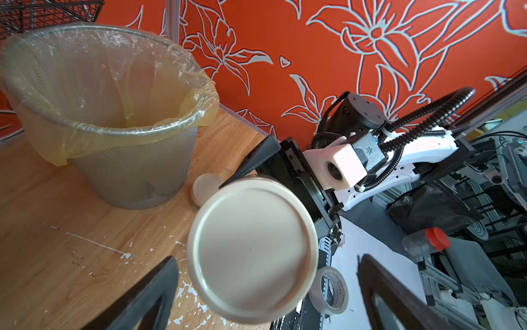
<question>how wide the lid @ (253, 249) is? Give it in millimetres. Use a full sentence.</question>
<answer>The physical width of the lid @ (253, 249) comes out to 77 mm.</answer>
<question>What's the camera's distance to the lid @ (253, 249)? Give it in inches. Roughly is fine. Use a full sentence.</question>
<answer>Seen from the camera, the lid @ (253, 249) lies at a depth of 4 in.</answer>
